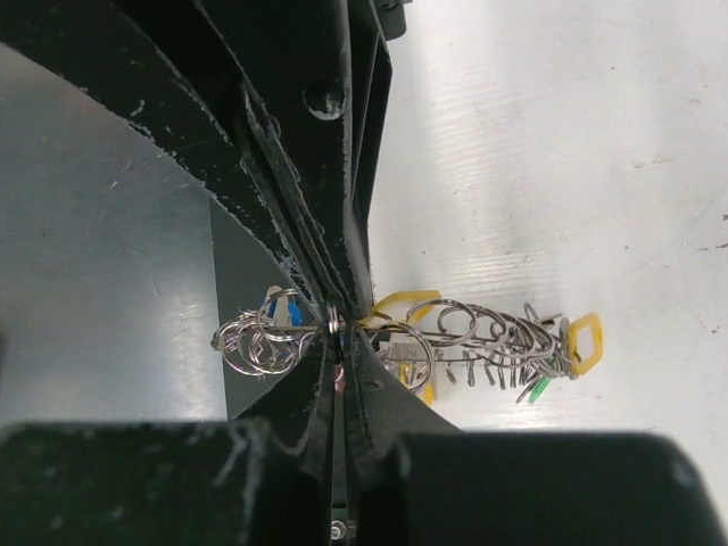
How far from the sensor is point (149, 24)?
7.7cm

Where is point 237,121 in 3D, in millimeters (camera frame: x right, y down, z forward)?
(-26, -31, 99)

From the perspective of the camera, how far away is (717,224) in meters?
0.315

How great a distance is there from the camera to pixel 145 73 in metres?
0.085

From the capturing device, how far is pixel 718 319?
0.310m

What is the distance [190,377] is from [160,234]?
0.122 m

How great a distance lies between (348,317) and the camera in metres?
0.149

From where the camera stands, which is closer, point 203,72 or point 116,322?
point 203,72

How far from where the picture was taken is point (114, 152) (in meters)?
0.428

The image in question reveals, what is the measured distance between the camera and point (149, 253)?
16.15 inches

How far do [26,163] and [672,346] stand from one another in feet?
1.819

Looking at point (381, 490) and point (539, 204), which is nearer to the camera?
point (381, 490)

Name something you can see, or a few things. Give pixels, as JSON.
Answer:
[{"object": "yellow tag", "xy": [584, 336]}]

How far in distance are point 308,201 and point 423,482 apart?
0.089m

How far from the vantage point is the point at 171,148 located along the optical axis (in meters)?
0.100

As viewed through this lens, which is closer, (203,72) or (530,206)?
(203,72)

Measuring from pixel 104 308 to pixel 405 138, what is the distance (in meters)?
0.293

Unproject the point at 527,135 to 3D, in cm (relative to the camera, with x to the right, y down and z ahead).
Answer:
(11.3, -9.5, 34.6)
